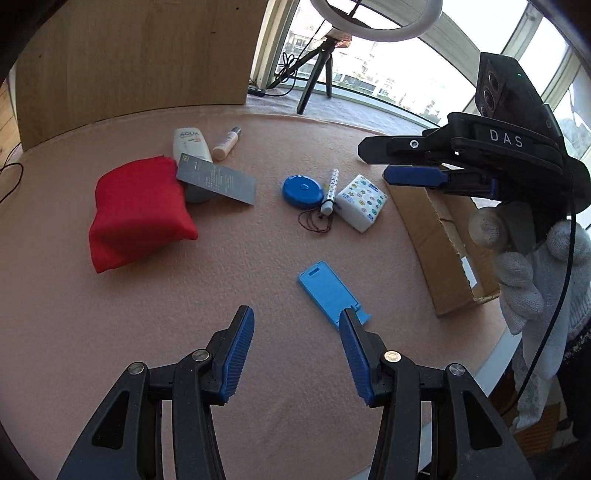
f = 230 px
pixel (380, 364) depth from viewpoint: 7 cm
distant one of pixel (353, 269), pixel (235, 274): pixel (353, 269)
pixel (383, 268) distance from viewpoint: 26 cm
far object pixel (428, 409) vs pixel (411, 238): pixel (411, 238)
